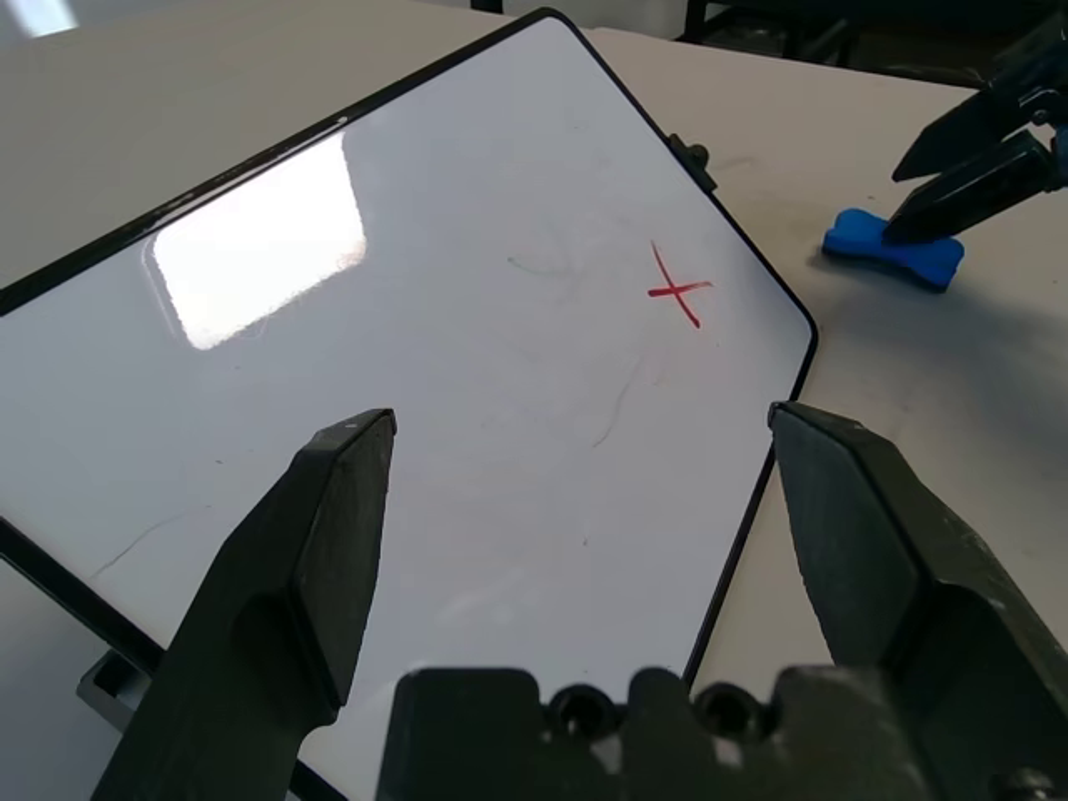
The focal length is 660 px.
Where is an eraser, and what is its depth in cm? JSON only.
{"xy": [898, 251], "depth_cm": 36.2}
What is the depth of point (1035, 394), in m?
0.303
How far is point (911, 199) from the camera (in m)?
0.345
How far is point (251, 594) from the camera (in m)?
0.075
